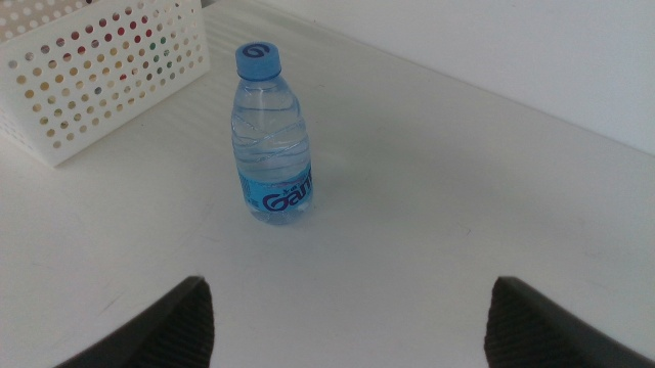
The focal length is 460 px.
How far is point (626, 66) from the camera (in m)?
0.454
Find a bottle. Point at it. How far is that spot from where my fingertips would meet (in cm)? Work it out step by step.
Where the fingertips would meet: at (353, 306), depth ≈ 11.9 cm
Bottle: at (272, 138), depth ≈ 35.5 cm
Forward = object depth - fingertip depth = 35.5 - 11.9 = 23.6 cm
Right of the fingertips ≈ -4.9 cm
Down from the fingertips ≈ -6.6 cm
Total distance = √(forward² + right² + down²) = √(23.6² + (-4.9)² + (-6.6)²) = 25.0 cm
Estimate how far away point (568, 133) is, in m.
0.507
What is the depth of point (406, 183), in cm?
46.1
